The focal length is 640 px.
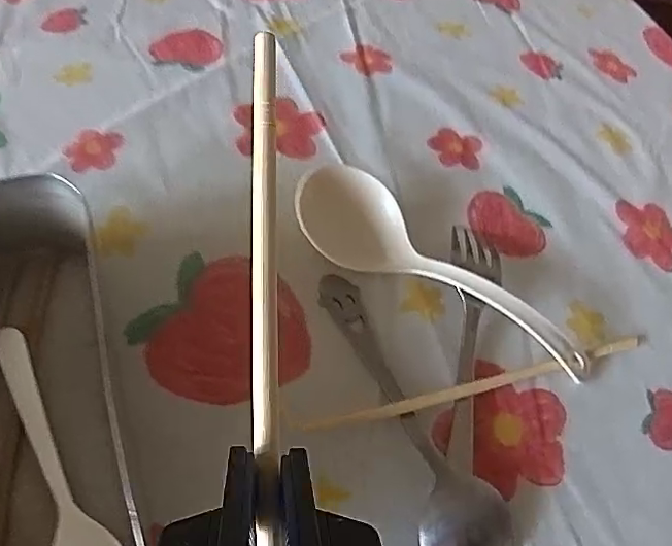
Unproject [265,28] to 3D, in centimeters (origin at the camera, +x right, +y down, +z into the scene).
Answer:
(-4.8, -17.7, 43.2)

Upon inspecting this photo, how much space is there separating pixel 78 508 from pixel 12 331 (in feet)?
0.29

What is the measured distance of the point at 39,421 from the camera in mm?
240

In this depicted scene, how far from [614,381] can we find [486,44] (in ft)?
0.92

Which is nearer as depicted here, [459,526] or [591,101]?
[459,526]

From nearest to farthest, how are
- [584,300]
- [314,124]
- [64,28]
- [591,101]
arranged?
[584,300] → [314,124] → [64,28] → [591,101]

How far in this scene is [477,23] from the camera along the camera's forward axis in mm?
478

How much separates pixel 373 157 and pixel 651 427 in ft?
0.71

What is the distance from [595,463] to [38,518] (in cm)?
25.5

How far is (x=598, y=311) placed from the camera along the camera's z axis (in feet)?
1.08

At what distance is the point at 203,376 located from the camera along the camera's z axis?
10.87 inches

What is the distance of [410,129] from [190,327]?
191 mm

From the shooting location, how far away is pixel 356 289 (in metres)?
0.31

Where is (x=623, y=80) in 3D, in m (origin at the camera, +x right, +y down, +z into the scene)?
(0.240, -0.160, 0.472)

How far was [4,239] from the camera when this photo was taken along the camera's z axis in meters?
0.28

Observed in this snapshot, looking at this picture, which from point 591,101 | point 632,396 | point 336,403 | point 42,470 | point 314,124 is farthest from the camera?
point 591,101

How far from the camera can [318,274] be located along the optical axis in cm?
31.6

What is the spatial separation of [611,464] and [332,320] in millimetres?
156

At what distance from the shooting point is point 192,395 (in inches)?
10.64

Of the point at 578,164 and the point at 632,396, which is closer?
the point at 632,396

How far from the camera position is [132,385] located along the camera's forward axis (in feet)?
0.88

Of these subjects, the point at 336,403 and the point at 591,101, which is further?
the point at 591,101

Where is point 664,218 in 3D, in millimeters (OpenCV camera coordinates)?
(220, -38, 384)
